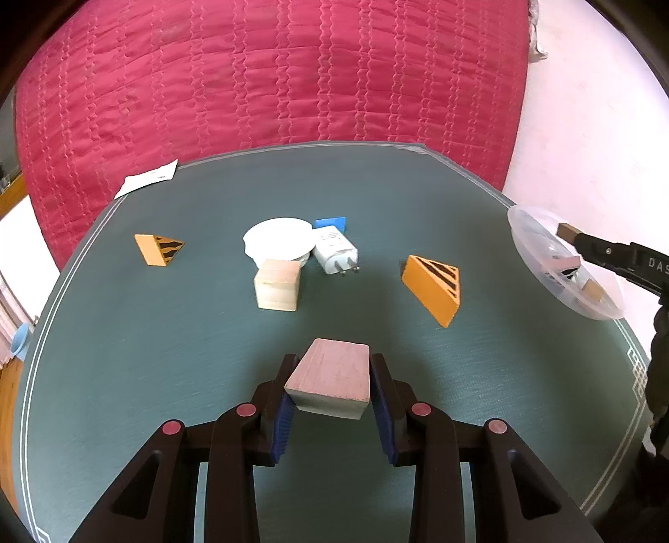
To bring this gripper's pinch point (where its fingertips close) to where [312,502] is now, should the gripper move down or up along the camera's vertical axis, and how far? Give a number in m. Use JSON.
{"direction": "down", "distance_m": 0.074}

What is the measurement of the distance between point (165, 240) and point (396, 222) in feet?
0.834

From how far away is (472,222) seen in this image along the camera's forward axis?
0.308 meters

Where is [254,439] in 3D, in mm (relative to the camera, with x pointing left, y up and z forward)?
(25, -43, 65)

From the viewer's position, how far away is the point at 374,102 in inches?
21.07

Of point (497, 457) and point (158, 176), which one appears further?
point (158, 176)

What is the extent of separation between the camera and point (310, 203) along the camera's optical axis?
0.311 meters

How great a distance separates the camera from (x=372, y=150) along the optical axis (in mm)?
508

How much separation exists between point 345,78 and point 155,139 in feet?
1.580

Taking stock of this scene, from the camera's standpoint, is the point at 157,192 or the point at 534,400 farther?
the point at 157,192

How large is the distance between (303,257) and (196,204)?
224mm

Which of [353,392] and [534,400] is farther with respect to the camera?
[534,400]

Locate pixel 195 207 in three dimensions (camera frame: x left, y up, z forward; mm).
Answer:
(198, 121, 308)

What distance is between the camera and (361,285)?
213 mm

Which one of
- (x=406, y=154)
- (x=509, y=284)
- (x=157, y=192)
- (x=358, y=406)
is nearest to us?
(x=358, y=406)

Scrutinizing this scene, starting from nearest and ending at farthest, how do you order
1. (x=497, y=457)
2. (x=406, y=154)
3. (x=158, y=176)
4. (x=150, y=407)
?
(x=497, y=457) → (x=150, y=407) → (x=158, y=176) → (x=406, y=154)

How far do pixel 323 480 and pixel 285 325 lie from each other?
10.9 cm

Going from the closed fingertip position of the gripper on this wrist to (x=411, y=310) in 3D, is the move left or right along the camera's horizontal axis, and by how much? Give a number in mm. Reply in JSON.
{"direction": "right", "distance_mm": 58}

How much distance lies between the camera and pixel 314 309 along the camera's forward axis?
0.633 feet

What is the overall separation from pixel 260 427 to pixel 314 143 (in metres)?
0.610

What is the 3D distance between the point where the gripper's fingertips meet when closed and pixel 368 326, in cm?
6.0

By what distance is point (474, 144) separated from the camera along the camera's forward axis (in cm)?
68.3

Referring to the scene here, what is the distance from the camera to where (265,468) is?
0.372ft

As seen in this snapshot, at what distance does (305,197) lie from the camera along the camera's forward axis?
0.324 m

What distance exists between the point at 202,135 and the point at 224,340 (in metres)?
0.553

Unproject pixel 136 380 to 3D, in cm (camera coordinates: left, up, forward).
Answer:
(14.6, -6.3, 13.8)

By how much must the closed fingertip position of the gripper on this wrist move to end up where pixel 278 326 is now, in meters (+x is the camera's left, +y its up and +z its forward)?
(0.041, 0.011, 0.050)
